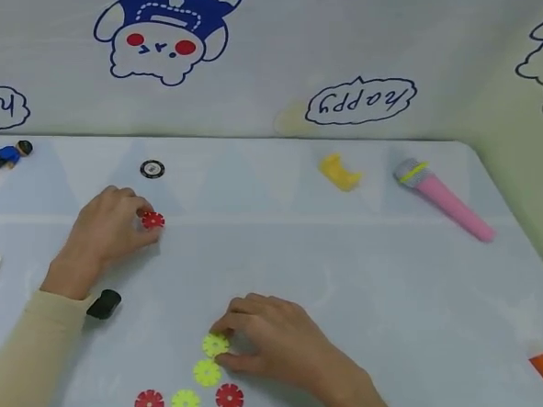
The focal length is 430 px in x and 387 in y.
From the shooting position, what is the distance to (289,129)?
2.497ft

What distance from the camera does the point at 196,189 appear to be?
65.9 centimetres

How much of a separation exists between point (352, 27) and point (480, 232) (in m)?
0.397

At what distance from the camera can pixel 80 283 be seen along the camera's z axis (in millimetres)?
454

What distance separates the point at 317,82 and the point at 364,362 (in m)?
0.443

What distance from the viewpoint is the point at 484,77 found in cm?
75.5

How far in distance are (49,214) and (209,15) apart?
0.384m

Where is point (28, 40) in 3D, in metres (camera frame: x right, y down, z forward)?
(-0.331, -0.250, 0.526)

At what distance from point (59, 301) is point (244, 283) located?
245 mm

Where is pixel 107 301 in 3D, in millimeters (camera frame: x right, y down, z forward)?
(-196, 131, 501)

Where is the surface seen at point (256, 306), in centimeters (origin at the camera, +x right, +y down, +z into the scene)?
(-2.0, 13.0, 50.7)

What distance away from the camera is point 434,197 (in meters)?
0.756

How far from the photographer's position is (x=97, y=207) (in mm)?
506

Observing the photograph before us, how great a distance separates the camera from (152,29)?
55.9 cm

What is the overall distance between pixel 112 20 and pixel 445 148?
2.033 ft

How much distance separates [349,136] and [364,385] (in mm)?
488

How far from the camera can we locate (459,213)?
29.70 inches

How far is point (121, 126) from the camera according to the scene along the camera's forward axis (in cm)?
68.8
